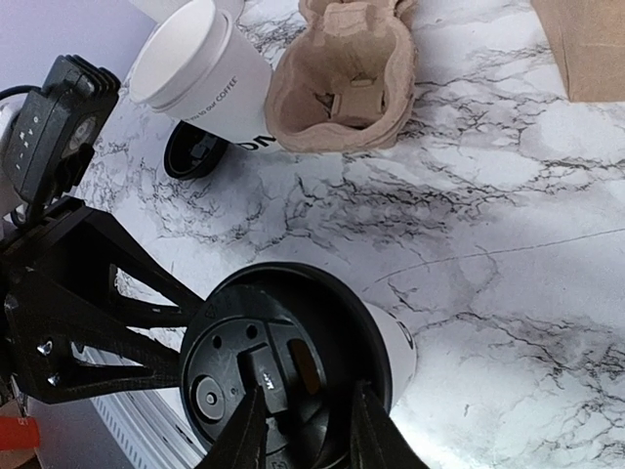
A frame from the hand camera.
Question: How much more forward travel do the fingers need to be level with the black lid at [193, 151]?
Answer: Approx. 28.4 centimetres

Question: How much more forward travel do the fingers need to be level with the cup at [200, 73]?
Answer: Approx. 14.6 centimetres

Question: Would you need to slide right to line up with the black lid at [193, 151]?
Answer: No

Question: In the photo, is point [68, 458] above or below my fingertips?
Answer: Below

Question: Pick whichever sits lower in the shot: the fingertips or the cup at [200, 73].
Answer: The fingertips

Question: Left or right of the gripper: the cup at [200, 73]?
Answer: Left

